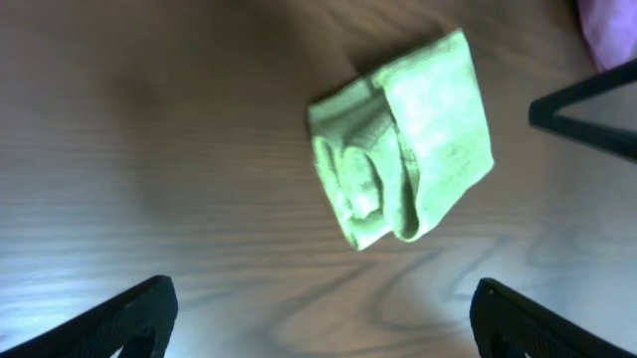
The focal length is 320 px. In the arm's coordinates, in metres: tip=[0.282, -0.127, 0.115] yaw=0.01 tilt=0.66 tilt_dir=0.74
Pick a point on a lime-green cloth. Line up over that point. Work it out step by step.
Lime-green cloth: at (401, 144)
Going straight down, the gripper lands at: (219, 225)
Error right in the image ≈ 0.114 m
Error up in the image ≈ 0.054 m
Image right, in the arm's axes = (cos(yaw), sin(yaw)) = (cos(0.01), sin(0.01)) = (1.000, 0.010)
Image up, in the arm's axes = (-sin(yaw), cos(yaw)) = (-0.010, 1.000)
Move = error right × image right + error up × image up = 0.114 × (1.000, 0.010) + 0.054 × (-0.010, 1.000) = (0.113, 0.055) m
Target = tip + move = (0.282, -0.127) + (0.113, 0.055) = (0.395, -0.072) m
Distance to move = √(0.113² + 0.055²) = 0.126 m
Lined up before moving (within 0.02 m)? 0.126 ≥ 0.02, so no
